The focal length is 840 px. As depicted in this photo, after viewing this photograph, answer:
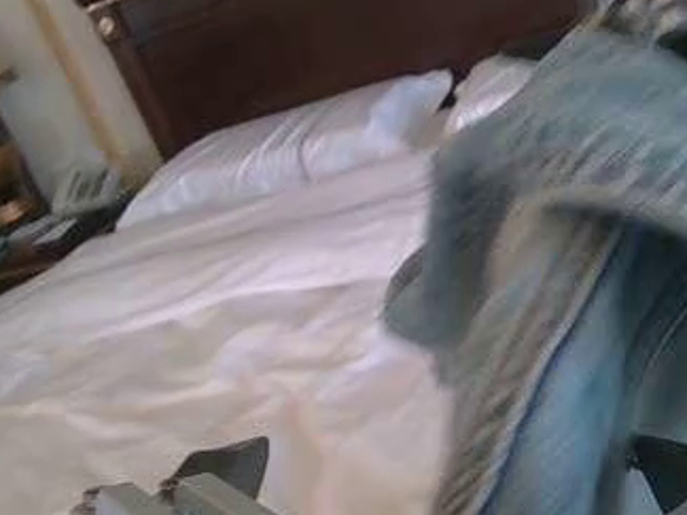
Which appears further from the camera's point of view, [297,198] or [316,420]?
[297,198]

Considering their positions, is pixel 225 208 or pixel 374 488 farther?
pixel 225 208

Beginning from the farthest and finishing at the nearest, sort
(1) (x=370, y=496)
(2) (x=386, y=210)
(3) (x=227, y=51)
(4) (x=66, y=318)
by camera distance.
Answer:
(3) (x=227, y=51), (4) (x=66, y=318), (2) (x=386, y=210), (1) (x=370, y=496)

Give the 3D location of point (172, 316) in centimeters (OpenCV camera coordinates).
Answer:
(-27.8, 9.8, 139.8)

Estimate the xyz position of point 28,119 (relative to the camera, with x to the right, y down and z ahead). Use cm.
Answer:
(-102.0, -44.8, 280.3)

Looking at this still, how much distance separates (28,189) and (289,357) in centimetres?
192.8

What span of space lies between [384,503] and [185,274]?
74.9 centimetres

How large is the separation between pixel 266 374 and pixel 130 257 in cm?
63.1

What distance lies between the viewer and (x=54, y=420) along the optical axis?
123.3 centimetres

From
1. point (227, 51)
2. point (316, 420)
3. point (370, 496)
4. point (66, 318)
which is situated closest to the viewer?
point (370, 496)

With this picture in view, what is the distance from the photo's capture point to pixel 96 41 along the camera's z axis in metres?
2.54

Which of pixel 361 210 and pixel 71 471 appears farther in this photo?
pixel 361 210

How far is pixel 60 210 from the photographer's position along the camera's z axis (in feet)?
8.24

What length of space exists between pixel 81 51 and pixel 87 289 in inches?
49.40

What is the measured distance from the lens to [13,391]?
1.42 meters

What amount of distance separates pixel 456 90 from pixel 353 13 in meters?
0.35

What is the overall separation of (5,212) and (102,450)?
5.943 ft

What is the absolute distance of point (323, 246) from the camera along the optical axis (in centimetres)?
127.4

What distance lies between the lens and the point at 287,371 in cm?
105.7

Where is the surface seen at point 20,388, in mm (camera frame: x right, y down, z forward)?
(-530, 217, 1416)

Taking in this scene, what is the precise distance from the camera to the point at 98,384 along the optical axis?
50.77 inches

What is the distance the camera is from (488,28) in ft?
6.62

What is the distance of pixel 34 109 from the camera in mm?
2765
